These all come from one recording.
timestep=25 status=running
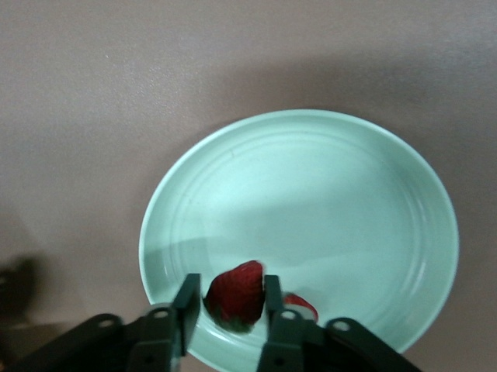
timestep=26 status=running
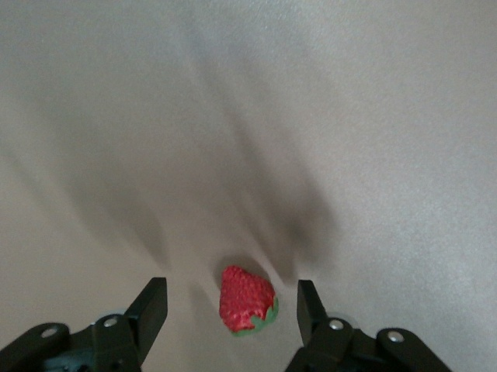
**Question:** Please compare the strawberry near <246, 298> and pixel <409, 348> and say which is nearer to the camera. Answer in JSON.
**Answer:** {"estimate": "pixel <409, 348>"}

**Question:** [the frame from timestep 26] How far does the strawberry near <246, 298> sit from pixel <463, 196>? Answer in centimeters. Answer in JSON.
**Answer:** {"estimate_cm": 11.7}

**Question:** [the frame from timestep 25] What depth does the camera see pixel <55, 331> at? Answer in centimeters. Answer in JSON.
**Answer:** {"estimate_cm": 24.6}

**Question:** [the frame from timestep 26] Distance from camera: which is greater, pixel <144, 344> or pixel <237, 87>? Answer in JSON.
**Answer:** {"estimate": "pixel <237, 87>"}

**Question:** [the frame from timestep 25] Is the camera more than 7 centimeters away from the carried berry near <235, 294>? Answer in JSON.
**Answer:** {"estimate": true}

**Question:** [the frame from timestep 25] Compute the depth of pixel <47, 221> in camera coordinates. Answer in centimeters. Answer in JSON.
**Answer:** {"estimate_cm": 21.5}

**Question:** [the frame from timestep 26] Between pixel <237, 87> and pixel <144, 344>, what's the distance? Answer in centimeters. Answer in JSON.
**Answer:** {"estimate_cm": 12.6}

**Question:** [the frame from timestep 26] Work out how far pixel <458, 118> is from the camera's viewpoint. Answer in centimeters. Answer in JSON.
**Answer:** {"estimate_cm": 13.7}

